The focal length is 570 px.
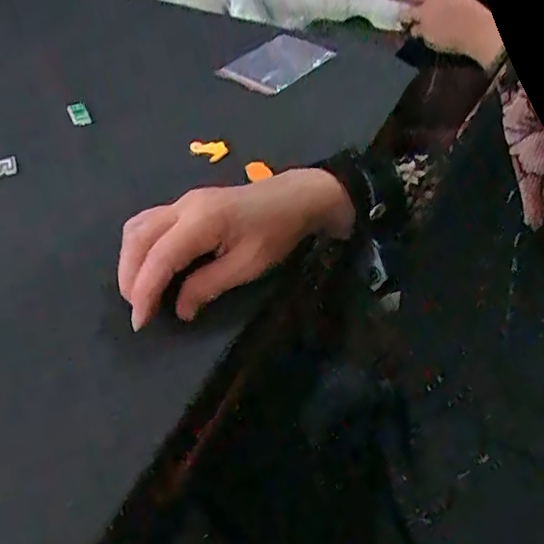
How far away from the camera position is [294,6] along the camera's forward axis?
0.823 m

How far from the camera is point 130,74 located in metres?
0.766

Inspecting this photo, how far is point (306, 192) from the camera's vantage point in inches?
14.95

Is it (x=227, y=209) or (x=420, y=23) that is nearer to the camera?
(x=227, y=209)

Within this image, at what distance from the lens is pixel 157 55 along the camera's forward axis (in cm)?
80.2

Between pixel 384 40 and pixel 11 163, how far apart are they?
0.585 meters

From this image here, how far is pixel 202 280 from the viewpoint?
34.3 cm

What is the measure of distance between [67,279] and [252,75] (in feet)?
0.980

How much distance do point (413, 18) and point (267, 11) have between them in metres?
0.208

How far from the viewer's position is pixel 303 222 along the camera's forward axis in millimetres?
369

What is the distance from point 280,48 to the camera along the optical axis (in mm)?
589

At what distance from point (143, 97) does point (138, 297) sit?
57.8cm

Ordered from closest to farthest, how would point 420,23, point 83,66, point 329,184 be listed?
point 329,184 < point 83,66 < point 420,23

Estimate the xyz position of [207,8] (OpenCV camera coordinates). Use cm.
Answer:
(-9.7, -39.9, 86.5)

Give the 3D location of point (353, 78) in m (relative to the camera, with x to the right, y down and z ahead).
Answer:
(0.119, -0.281, 0.831)

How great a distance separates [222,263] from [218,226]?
2.4 centimetres

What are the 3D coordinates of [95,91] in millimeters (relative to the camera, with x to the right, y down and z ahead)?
(-221, -227, 718)

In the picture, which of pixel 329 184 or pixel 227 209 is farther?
pixel 329 184

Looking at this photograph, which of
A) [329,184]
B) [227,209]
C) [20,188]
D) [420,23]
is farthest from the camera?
[420,23]

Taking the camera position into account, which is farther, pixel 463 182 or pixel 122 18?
pixel 122 18

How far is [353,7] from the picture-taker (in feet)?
2.844

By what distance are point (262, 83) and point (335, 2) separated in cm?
36.5

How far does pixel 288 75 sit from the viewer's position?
0.567 m
